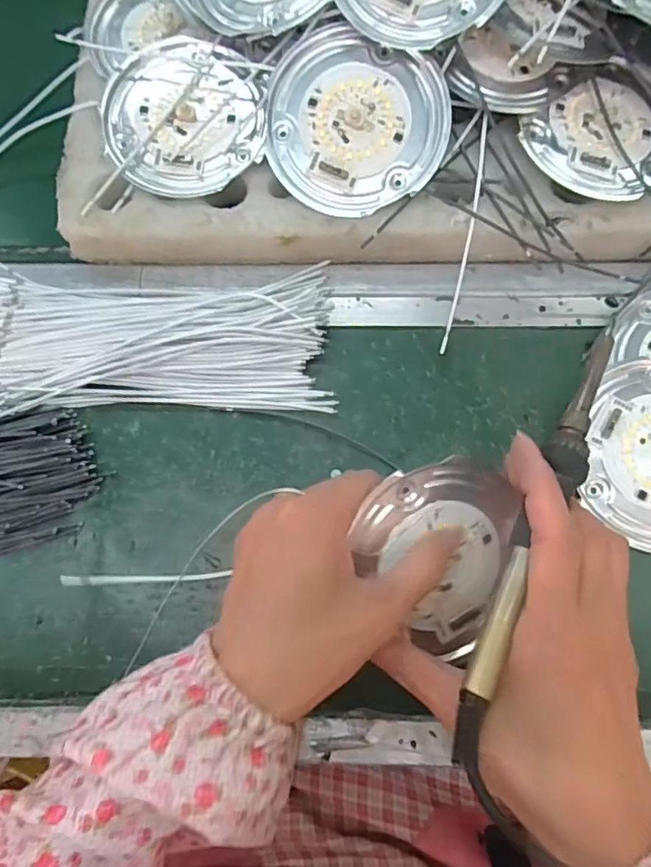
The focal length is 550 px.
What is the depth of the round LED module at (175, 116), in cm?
33.6
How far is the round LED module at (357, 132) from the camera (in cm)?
32.4
